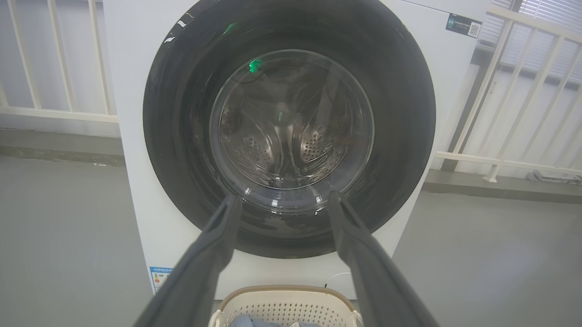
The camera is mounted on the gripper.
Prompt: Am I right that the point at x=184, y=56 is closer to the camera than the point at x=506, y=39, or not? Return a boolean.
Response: true

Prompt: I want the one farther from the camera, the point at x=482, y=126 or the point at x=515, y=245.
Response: the point at x=482, y=126

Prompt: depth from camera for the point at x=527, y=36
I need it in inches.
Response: roughly 44.6 inches

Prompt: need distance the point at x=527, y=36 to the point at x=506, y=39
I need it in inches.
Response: roughly 5.2 inches

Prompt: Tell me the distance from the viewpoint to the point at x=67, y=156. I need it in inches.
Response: roughly 44.6 inches

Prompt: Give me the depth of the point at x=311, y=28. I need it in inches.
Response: roughly 12.2 inches

